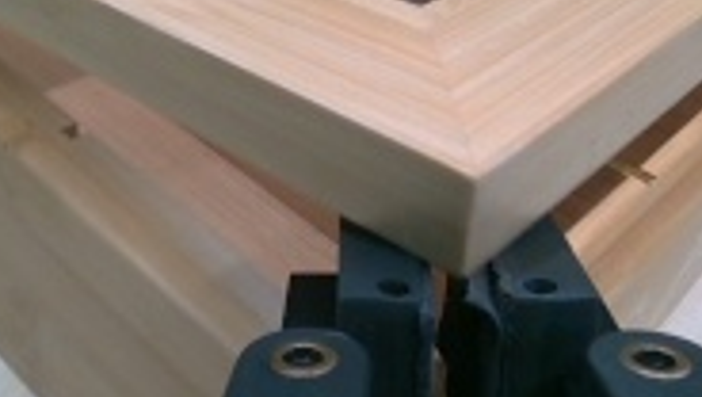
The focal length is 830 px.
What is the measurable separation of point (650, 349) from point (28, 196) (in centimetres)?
9.9

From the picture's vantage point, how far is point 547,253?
0.272 feet

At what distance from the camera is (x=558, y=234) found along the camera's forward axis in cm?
8.7

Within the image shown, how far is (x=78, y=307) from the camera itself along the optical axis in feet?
0.451

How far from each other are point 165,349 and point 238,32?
4.7 cm

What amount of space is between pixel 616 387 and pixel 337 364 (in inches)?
0.89

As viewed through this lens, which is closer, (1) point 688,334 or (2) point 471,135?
(2) point 471,135

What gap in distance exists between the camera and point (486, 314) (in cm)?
7.8

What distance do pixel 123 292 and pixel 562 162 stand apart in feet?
0.210

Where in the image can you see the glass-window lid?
(448, 20)

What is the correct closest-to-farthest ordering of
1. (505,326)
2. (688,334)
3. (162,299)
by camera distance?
1. (505,326)
2. (162,299)
3. (688,334)

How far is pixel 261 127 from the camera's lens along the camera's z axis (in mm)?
89

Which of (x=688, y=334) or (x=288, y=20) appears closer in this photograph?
(x=288, y=20)

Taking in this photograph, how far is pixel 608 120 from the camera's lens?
0.093 meters

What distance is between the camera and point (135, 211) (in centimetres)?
11.9

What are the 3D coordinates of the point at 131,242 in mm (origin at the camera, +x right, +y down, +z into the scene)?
(-29, 6, 111)

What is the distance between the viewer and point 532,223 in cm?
8.8

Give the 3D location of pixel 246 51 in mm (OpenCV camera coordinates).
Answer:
(-11, -16, 89)
